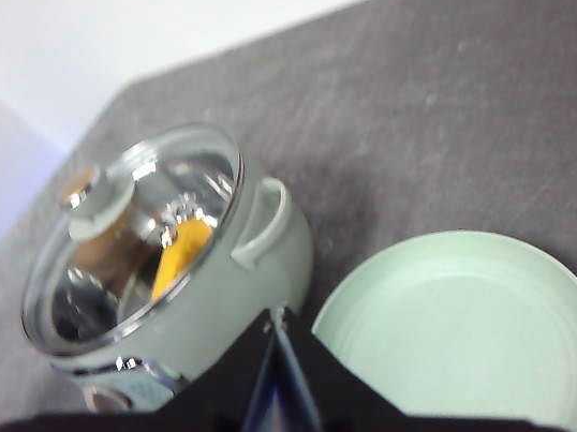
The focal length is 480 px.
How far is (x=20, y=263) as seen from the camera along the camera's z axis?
834mm

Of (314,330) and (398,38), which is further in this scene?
(398,38)

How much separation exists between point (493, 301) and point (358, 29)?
0.49 meters

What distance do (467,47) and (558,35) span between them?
0.09 meters

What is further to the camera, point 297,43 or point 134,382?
point 297,43

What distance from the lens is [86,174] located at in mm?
391

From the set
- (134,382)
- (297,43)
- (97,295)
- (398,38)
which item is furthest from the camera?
(297,43)

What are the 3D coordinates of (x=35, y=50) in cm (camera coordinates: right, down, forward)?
(-60.5, -39.6, 115.9)

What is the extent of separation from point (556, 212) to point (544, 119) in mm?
103

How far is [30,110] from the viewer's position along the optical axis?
1365 mm

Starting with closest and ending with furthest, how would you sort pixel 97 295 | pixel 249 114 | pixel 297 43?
pixel 97 295 < pixel 249 114 < pixel 297 43

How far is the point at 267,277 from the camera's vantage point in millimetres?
372

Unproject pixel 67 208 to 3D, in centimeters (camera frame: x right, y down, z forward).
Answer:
(-17.3, -0.6, 37.6)

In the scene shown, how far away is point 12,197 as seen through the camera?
52.20 inches

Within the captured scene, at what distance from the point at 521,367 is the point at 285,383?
26.2 cm

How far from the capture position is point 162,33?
0.98 m

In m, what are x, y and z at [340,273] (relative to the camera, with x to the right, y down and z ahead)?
(0.048, 0.053, 0.443)

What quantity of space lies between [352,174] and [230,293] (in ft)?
0.74

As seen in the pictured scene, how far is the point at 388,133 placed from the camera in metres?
0.53

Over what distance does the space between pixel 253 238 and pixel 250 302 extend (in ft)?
0.16

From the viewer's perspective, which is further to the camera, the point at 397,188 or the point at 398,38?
the point at 398,38

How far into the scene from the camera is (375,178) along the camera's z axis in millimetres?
494

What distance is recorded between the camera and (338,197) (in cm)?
50.7
